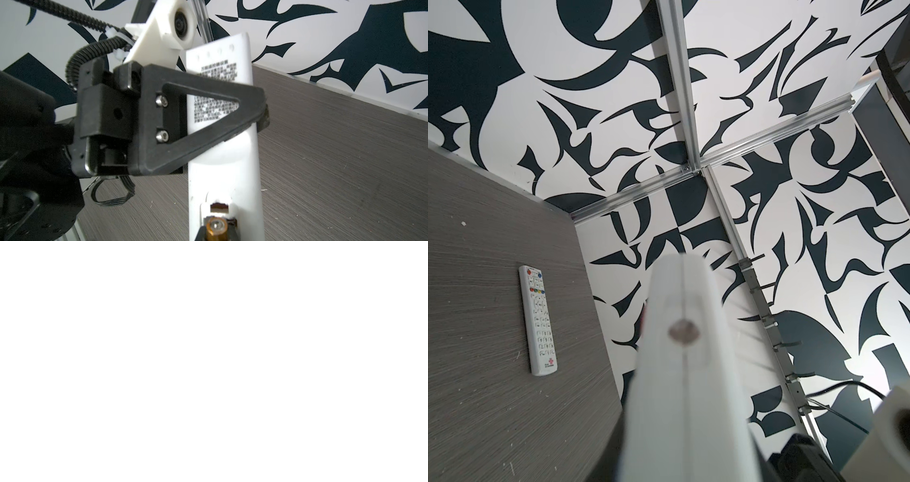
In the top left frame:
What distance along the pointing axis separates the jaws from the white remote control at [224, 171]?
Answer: 1.9 centimeters
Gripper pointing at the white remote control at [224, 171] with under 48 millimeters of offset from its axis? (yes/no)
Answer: Yes
